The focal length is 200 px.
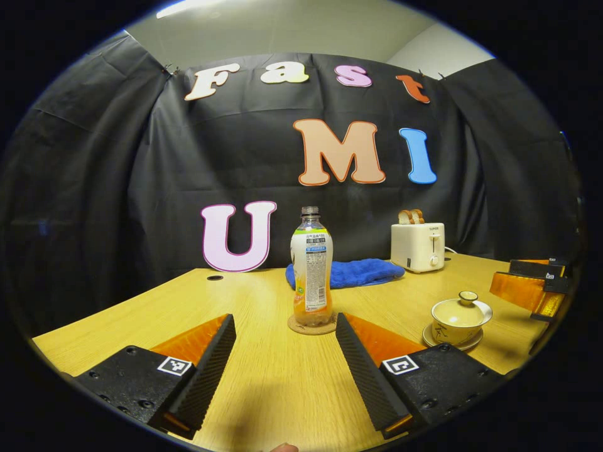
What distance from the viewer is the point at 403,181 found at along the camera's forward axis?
74.4 centimetres

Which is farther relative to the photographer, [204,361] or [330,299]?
[330,299]

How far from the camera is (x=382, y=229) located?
2.422 feet

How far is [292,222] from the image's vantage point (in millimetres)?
719

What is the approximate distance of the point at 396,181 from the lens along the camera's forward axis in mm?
742

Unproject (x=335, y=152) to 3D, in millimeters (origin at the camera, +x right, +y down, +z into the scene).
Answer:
(133, -319, 720)

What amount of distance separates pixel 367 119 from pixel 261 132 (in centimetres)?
45.8

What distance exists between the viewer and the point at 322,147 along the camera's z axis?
716mm

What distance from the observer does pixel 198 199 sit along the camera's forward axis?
68.6cm

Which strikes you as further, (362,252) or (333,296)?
(362,252)

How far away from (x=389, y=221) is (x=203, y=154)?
0.79 m

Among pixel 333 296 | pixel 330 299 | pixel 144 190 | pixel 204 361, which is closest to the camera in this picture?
pixel 204 361

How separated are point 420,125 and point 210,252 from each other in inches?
45.64

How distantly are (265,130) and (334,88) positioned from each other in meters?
0.43

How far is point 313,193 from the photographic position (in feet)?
2.36

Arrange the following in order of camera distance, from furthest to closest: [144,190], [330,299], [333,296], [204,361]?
[144,190]
[333,296]
[330,299]
[204,361]

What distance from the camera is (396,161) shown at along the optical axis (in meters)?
0.74

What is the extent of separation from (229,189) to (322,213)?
0.36 meters

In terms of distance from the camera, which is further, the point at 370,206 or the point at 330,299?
the point at 370,206

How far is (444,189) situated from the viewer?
73.6 centimetres

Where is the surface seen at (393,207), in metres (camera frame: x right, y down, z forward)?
(0.368, -0.085, 0.741)

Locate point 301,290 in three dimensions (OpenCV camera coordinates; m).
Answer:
(0.001, 0.106, 0.277)

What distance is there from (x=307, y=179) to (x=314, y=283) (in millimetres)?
526
